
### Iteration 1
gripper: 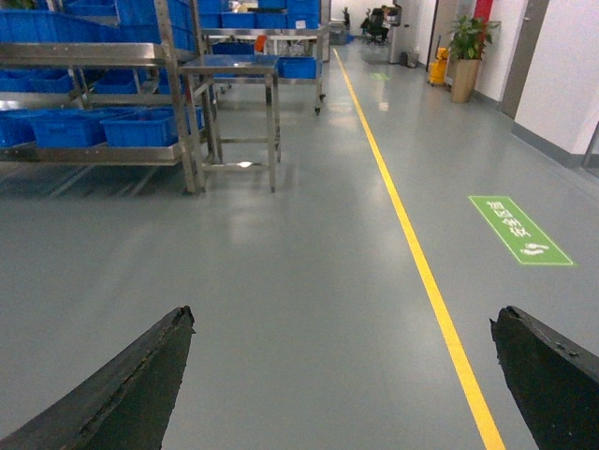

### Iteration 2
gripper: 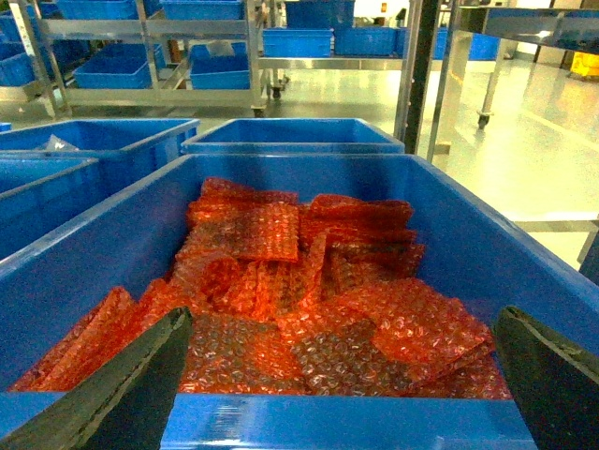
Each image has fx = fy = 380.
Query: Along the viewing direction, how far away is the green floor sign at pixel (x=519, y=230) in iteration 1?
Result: Looks like 212 centimetres.
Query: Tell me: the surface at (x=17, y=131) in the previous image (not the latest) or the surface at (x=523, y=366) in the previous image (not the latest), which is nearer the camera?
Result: The surface at (x=523, y=366) in the previous image (not the latest) is nearer.
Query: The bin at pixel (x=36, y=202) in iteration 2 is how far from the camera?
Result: Roughly 42 centimetres from the viewpoint.
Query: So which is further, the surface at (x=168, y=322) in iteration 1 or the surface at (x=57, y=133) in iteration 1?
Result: It's the surface at (x=57, y=133) in iteration 1.
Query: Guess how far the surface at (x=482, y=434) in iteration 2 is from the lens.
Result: I'd estimate 12 centimetres.
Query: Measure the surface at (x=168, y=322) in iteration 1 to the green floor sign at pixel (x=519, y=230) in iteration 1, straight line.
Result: About 238 centimetres, straight-line.
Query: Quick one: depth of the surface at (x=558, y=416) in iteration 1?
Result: 8 centimetres, roughly.
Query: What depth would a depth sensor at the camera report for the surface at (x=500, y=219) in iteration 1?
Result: Depth: 221 centimetres.
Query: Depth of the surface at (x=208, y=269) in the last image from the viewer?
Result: Around 36 centimetres.
